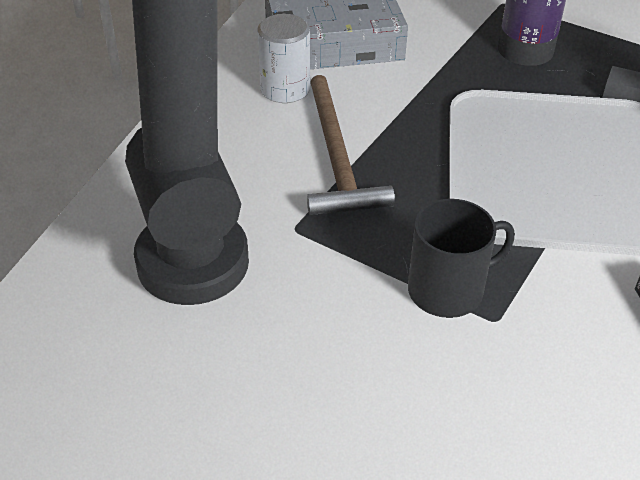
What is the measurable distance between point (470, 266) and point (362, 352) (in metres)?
0.153

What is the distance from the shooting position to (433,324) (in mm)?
1018

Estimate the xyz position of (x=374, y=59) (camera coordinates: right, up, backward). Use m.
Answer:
(0.085, 0.280, -1.376)

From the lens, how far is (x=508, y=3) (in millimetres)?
1339

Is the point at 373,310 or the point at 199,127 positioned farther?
the point at 373,310

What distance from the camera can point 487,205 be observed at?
1.152 metres

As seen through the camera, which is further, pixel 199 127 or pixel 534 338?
pixel 534 338

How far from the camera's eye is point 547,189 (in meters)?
1.174

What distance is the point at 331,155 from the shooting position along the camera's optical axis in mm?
1195

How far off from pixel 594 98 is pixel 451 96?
0.208 meters

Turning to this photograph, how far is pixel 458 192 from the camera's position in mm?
1169

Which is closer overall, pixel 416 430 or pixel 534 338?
pixel 416 430

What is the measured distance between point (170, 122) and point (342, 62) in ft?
1.791

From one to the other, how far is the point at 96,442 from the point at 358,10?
78.4 cm

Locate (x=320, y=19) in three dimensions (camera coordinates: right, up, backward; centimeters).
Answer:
(0.1, 33.6, -135.3)

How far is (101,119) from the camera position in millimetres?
2468

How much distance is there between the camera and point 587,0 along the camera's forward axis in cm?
151.7
